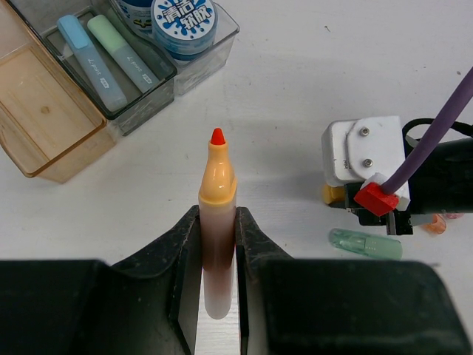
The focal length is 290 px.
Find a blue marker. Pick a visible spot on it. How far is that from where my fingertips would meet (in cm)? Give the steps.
Where the fingertips would meet: pixel (220, 212), depth ≈ 14.9 cm
Blue marker: pixel (92, 63), depth ≈ 30.8 cm
Ahead = object depth − fingertip depth = 30.8 − 14.9 = 15.9 cm
Right of the fingertips ≈ -14.3 cm
Down from the fingertips ≈ -14.2 cm
Distance = √(ahead² + right² + down²) = √(15.9² + (-14.3)² + (-14.2)²) = 25.7 cm
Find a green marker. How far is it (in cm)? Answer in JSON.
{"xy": [122, 50], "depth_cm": 31.4}
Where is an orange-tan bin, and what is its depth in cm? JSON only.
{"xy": [44, 111], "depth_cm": 30.8}
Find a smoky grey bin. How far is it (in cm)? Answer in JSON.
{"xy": [144, 109], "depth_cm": 29.2}
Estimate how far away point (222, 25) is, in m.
0.288
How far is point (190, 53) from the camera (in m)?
0.283
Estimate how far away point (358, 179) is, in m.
0.179
